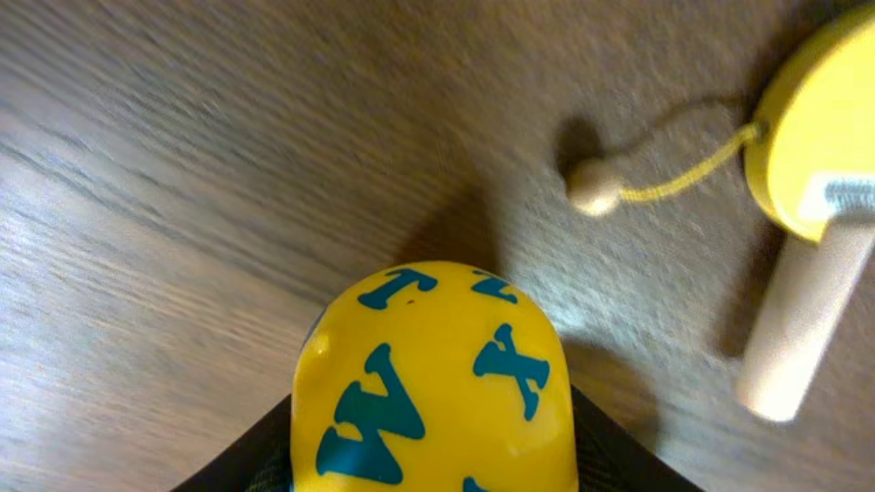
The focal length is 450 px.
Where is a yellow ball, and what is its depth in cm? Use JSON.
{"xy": [432, 390], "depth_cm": 6.8}
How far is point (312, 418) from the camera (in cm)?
6.9
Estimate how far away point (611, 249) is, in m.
0.11
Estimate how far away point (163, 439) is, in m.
0.14
